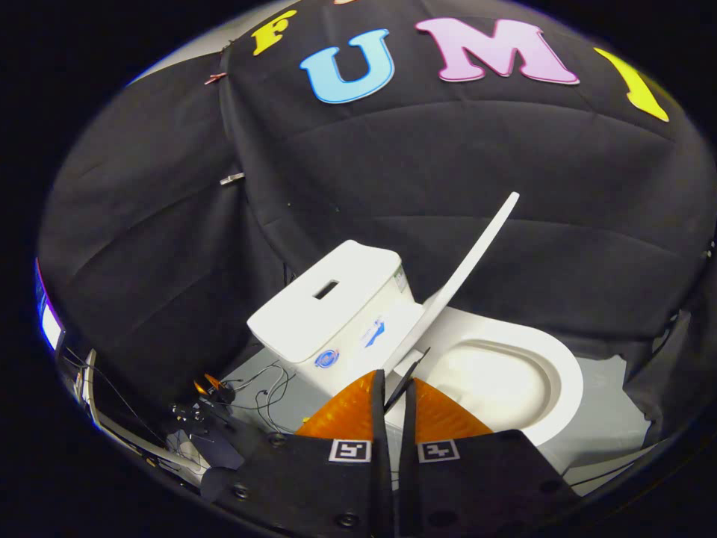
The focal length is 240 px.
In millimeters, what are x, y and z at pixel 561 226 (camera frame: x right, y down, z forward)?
(500, -132, 450)

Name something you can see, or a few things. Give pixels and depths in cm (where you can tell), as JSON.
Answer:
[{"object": "seat ring", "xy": [562, 377]}, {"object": "grey floor", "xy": [605, 425]}, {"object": "tank", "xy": [330, 299], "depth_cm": 48.9}]

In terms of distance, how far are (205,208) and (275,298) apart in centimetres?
72.3

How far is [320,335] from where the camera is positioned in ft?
1.363

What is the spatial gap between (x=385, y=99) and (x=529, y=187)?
463mm

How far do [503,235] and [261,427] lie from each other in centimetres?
127.7

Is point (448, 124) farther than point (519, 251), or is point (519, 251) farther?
point (519, 251)

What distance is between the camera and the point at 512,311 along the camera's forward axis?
711mm

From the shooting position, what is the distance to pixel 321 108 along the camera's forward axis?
0.633 meters

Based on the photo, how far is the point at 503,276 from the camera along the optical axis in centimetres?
65.3

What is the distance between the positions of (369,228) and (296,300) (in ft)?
1.513

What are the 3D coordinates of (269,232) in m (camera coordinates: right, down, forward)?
(-0.431, -0.201, 1.121)

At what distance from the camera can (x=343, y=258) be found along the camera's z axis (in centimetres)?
61.6

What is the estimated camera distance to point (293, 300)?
51.2cm

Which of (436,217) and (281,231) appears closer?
(436,217)

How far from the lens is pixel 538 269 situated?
0.561 meters

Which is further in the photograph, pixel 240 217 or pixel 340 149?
pixel 240 217

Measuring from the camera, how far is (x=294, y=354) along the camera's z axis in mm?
390
